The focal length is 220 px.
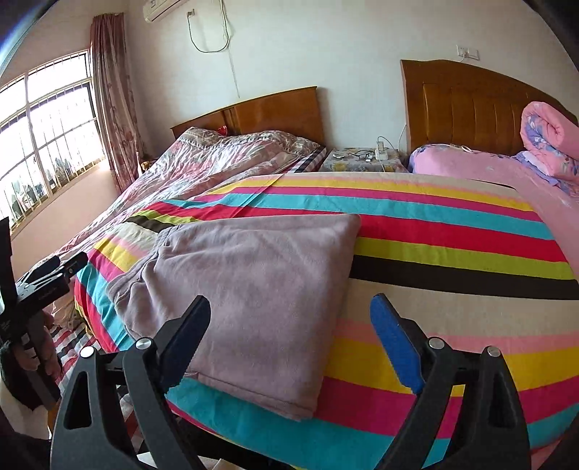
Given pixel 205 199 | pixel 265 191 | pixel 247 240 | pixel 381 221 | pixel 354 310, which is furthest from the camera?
pixel 205 199

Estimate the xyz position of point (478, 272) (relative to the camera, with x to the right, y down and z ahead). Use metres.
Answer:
(0.256, 0.045, 0.222)

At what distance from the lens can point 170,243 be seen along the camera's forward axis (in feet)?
1.057

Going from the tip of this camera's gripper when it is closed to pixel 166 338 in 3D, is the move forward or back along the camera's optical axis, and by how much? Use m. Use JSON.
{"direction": "back", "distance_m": 0.055}

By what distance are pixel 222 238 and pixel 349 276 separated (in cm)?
18.2

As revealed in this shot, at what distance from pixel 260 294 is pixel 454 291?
9.15 inches

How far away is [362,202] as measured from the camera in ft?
1.367

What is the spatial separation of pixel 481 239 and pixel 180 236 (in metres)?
0.487

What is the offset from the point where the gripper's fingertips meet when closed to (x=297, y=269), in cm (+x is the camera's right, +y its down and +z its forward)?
(0.6, -0.4, 11.4)

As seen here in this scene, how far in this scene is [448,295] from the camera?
0.700 ft

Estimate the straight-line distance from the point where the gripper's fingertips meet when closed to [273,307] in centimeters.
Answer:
8.7

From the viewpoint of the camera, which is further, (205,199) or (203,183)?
(203,183)

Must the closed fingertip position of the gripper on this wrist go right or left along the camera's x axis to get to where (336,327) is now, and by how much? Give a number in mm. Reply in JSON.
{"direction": "right", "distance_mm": 48}

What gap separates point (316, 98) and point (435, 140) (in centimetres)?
85.6

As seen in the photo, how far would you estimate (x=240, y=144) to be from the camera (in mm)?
1439

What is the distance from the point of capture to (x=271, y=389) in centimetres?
14.8

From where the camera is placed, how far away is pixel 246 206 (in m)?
0.497

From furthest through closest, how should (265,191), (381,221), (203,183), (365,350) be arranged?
(203,183) → (265,191) → (381,221) → (365,350)

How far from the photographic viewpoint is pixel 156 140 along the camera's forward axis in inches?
80.36

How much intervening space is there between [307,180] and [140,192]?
1.372 meters

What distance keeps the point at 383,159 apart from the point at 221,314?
129.2cm

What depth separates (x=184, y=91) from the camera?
159.9cm

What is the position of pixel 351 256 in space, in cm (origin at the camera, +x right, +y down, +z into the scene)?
(7.8, 2.2, 27.6)

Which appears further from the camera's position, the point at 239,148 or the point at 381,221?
the point at 239,148

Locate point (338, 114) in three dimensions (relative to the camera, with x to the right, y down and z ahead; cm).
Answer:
(34.1, -89.7, 139.5)

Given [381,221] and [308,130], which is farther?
[308,130]

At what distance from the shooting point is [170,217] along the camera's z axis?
53.9 centimetres
